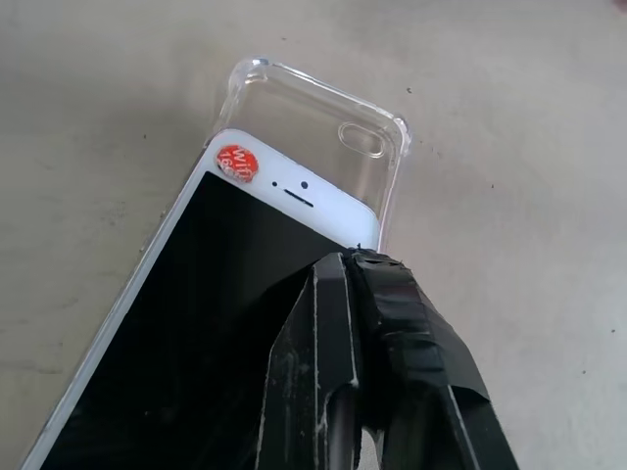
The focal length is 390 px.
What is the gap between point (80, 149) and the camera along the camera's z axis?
0.337 feet

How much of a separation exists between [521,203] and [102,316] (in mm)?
138

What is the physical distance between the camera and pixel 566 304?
0.428 feet

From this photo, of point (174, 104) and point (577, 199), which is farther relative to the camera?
point (577, 199)

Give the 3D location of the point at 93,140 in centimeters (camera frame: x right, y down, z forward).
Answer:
(-5.8, -2.6, 10.4)

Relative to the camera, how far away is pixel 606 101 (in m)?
0.170

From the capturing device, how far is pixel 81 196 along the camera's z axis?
99 mm

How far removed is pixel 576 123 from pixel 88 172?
18.3 centimetres

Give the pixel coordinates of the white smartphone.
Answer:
(196, 323)

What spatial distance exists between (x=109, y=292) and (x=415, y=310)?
0.073 m

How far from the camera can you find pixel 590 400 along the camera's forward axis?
0.121 m

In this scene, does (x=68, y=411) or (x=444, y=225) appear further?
(x=444, y=225)

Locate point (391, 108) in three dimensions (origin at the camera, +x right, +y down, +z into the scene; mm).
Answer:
(29, -45, 136)

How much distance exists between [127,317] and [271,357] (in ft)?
0.149

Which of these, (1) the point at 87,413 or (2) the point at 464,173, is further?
(2) the point at 464,173

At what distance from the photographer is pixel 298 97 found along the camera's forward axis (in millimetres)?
127

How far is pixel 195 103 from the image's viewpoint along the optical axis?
0.380 ft

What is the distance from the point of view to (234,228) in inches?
3.79

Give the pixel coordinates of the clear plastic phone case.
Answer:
(313, 118)
